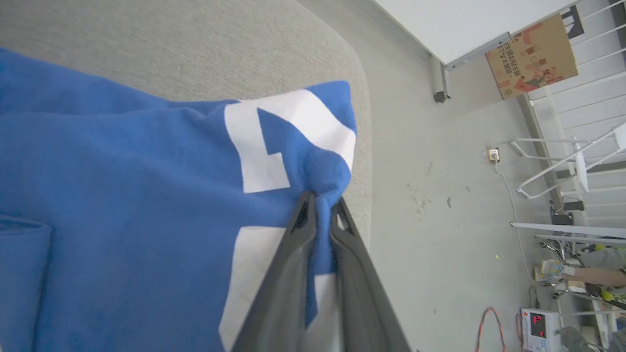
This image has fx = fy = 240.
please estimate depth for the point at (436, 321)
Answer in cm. Approximately 92.9 centimeters.
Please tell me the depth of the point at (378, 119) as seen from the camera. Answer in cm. Depth: 91.1 centimeters.
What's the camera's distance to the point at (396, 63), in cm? Close to 105.9 centimeters.
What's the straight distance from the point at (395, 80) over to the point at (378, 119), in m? Looks like 0.251 meters.
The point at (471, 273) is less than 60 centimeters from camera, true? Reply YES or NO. NO
